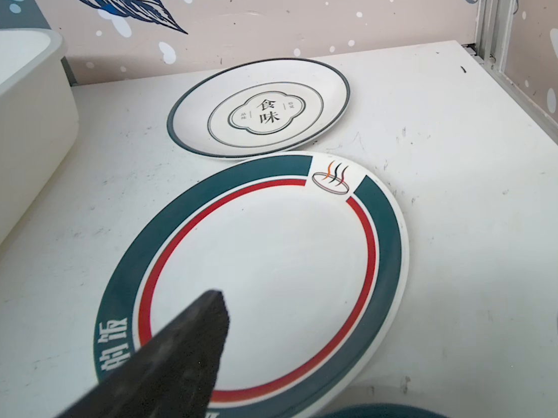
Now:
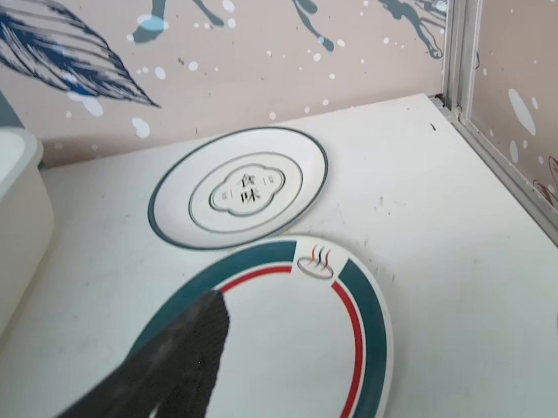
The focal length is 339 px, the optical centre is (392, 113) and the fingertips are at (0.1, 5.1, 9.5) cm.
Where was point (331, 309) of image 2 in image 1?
[344, 223]
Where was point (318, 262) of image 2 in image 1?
[334, 177]
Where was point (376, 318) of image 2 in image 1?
[393, 235]
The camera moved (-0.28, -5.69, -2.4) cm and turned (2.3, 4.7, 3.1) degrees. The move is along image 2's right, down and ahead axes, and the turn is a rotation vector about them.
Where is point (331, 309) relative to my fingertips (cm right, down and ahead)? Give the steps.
Same point in image 1: (344, 223)
Lens distortion: small, but non-square pixels can throw off triangulation
Depth ≈ 27.4 cm
Right of the camera ≈ -4.9 cm
Down from the camera ≈ 14.9 cm
Offset = (right, down, depth) - fingertips = (-4.9, 14.9, 27.4) - (0.1, 5.1, 9.5) = (-5.0, 9.8, 17.9) cm
If I closed now, would that point be between the fingertips? no
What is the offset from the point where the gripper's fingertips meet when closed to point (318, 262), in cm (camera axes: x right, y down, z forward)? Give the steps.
Same point in image 1: (334, 177)
Lens distortion: small, but non-square pixels can throw off triangulation
Depth ≈ 29.7 cm
Right of the camera ≈ -6.5 cm
Down from the camera ≈ 12.2 cm
Offset = (right, down, depth) - fingertips = (-6.5, 12.2, 29.7) - (0.1, 5.1, 9.5) = (-6.6, 7.1, 20.2) cm
If I closed now, would that point be between the fingertips? no
